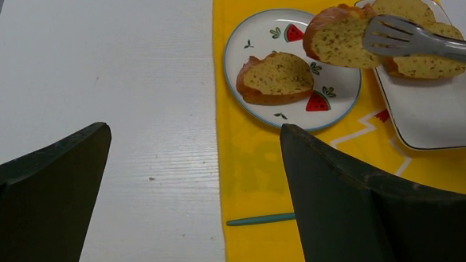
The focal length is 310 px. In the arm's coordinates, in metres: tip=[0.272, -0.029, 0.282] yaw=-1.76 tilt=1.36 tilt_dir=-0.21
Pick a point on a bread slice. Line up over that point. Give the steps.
Bread slice: pixel (279, 80)
Spot straight below the gripper: (185, 208)
Offset right in the picture ≈ 0.124 m
Offset up in the picture ≈ 0.165 m
Picture right, in the arm's axes = (cos(yaw), sin(yaw)) = (cos(-1.76), sin(-1.76)) = (-0.188, -0.982)
Picture up, in the arm's axes = (-sin(yaw), cos(yaw)) = (0.982, -0.188)
Move = offset right × picture right + offset up × picture up = 0.124 × (-0.188, -0.982) + 0.165 × (0.982, -0.188) = (0.139, -0.153) m
Target = tip + move = (0.272, -0.029) + (0.139, -0.153) = (0.411, -0.182) m
Length of the move = √(0.139² + (-0.153)²) = 0.207 m
Lined up already (within 0.02 m)? 0.207 ≥ 0.02, so no
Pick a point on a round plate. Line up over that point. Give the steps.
Round plate: pixel (277, 29)
Spot straight below the gripper: (185, 208)
Offset right in the picture ≈ 0.138 m
Offset up in the picture ≈ 0.271 m
Picture right, in the arm's axes = (cos(yaw), sin(yaw)) = (cos(-1.76), sin(-1.76)) = (-0.188, -0.982)
Picture up, in the arm's axes = (-sin(yaw), cos(yaw)) = (0.982, -0.188)
Move = offset right × picture right + offset up × picture up = 0.138 × (-0.188, -0.982) + 0.271 × (0.982, -0.188) = (0.240, -0.186) m
Target = tip + move = (0.272, -0.029) + (0.240, -0.186) = (0.512, -0.215) m
Length of the move = √(0.240² + (-0.186)²) = 0.304 m
Lined up already (within 0.02 m)? 0.304 ≥ 0.02, so no
